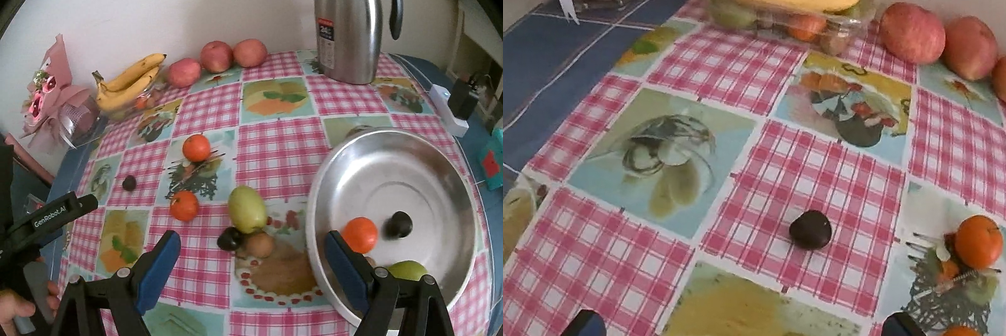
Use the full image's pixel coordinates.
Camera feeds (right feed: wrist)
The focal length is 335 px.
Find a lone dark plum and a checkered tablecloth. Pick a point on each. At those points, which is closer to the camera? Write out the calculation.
Lone dark plum: at (809, 228), depth ≈ 20.7 cm
Checkered tablecloth: at (821, 169), depth ≈ 24.8 cm
Compare the depths: 20.7 < 24.8
Closer: lone dark plum
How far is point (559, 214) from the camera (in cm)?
22.5
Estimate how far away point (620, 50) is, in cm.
31.8
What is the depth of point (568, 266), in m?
0.208
